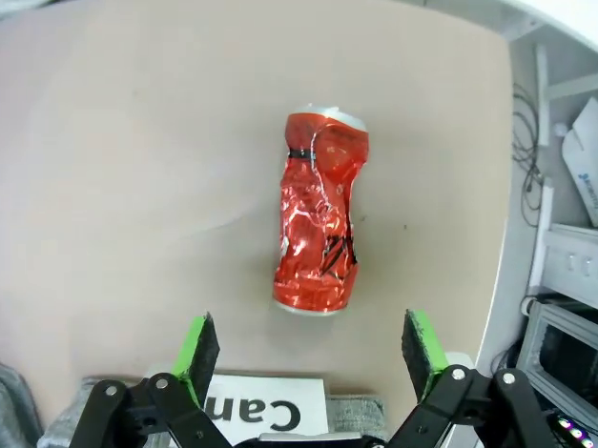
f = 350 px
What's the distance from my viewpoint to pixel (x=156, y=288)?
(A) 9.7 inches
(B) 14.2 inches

A

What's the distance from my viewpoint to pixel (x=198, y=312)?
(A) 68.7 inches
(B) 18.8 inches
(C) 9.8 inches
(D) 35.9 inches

C

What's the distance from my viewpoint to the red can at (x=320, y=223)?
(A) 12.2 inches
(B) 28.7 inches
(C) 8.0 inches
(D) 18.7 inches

C

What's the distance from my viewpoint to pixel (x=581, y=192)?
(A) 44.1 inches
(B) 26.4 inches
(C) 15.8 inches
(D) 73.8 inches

A

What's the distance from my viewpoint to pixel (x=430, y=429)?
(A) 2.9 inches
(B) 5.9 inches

A

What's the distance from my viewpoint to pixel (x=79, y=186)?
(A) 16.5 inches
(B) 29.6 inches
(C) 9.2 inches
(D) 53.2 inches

C

